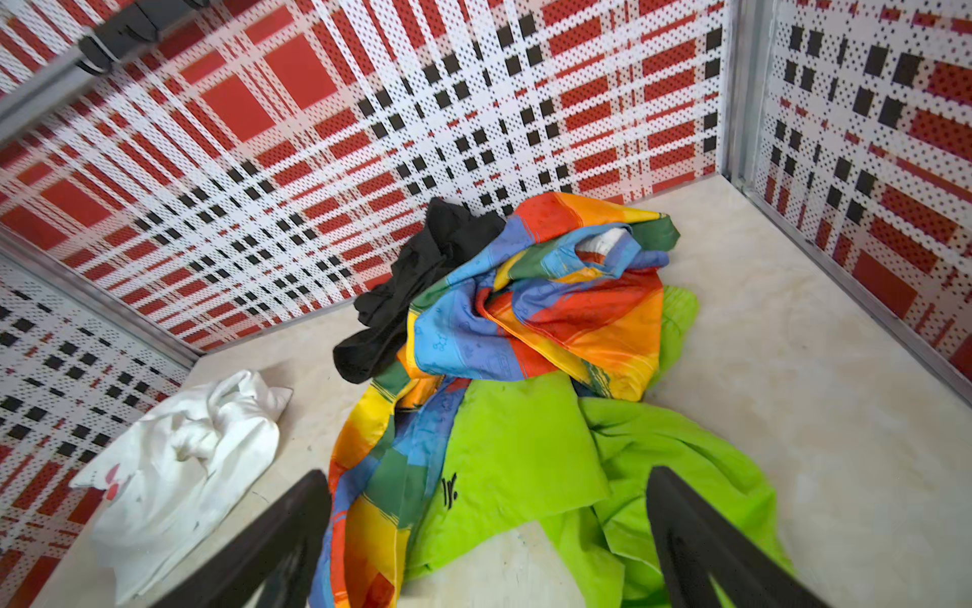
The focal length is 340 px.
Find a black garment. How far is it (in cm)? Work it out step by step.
Position in the image: (453, 237)
Edges: (337, 369), (469, 212)
Apparent size = √((469 - 337)² + (369 - 212)²) = 205 px
Actual size ≈ 30.5 cm
Distance = focal length × actual size / apparent size = 340 × 30.5 / 205 = 50.6 cm
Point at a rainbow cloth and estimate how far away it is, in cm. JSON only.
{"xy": [552, 302], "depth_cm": 36.9}
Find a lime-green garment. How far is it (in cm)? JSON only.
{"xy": [521, 469], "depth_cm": 29.4}
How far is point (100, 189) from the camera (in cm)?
56.4
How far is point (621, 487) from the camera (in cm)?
28.3
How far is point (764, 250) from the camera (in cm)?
40.7
